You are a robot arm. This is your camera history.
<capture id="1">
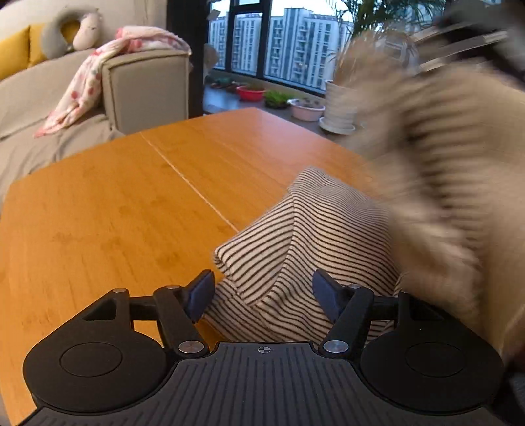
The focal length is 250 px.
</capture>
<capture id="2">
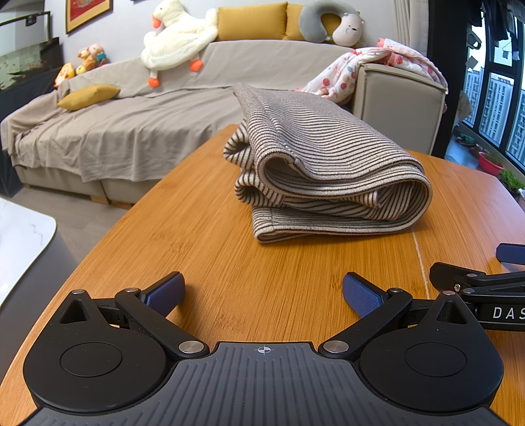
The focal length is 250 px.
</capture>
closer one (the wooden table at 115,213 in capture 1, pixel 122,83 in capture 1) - The wooden table at 115,213 in capture 1
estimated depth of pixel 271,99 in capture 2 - 0.21 meters
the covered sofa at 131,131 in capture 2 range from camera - 0.74 meters
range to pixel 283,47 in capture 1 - 2.22 meters
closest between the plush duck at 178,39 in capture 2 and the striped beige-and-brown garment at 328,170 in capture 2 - The striped beige-and-brown garment
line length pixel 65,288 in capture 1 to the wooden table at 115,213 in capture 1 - 0.10 meters
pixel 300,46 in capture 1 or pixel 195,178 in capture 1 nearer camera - Pixel 195,178 in capture 1
